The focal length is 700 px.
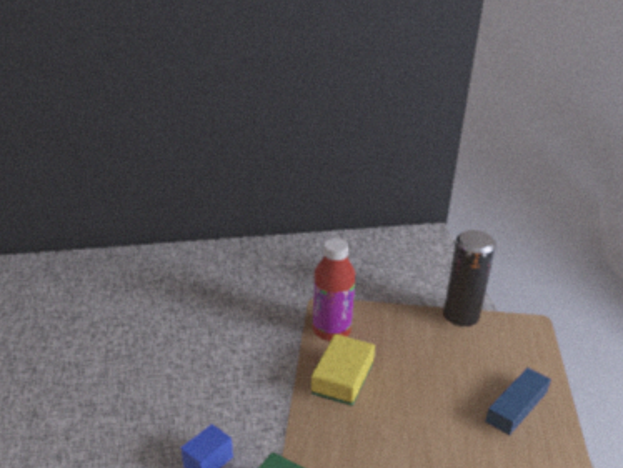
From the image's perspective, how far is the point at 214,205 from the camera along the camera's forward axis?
1.142m

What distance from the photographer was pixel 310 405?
2.772 feet

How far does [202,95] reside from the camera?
1.044 meters

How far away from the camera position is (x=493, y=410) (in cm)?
81.1

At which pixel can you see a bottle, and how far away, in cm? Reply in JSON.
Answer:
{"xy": [333, 292], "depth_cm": 90.2}

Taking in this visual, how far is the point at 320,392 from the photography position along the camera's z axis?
851 mm

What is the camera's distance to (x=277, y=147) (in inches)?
43.62

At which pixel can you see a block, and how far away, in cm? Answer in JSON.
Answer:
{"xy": [207, 452], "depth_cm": 74.2}

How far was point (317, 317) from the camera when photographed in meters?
0.938

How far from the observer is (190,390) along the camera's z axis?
2.841ft
